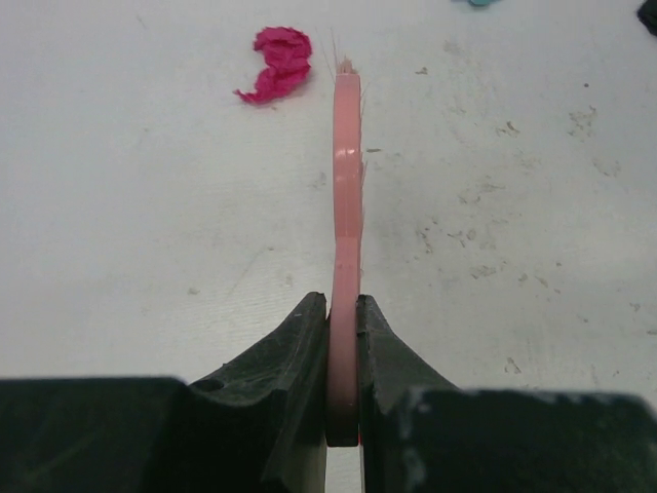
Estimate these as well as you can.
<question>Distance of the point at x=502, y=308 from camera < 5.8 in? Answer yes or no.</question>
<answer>no</answer>
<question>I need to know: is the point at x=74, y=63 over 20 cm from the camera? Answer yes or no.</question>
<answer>yes</answer>
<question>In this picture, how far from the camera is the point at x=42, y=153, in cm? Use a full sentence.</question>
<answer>The range from the camera to the point at x=42, y=153 is 40.8 cm.</answer>
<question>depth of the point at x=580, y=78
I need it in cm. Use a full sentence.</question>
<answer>The camera is separated from the point at x=580, y=78 by 40.0 cm.</answer>
